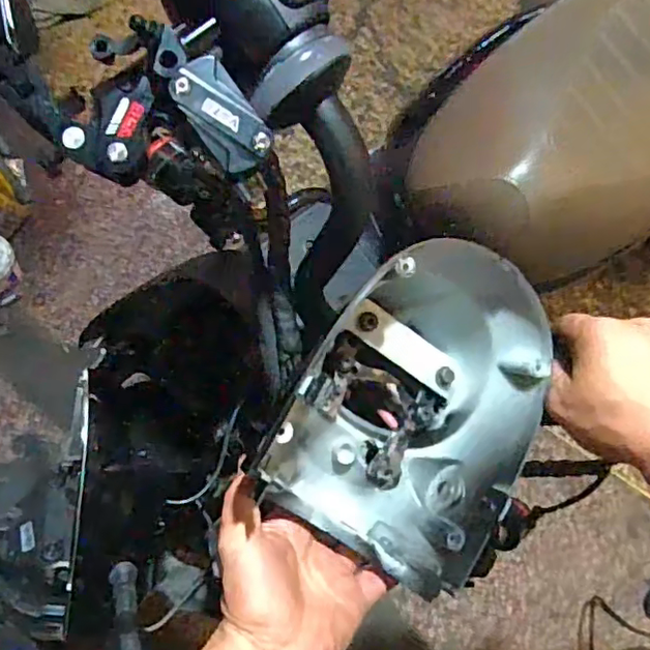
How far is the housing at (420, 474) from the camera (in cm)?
40.4
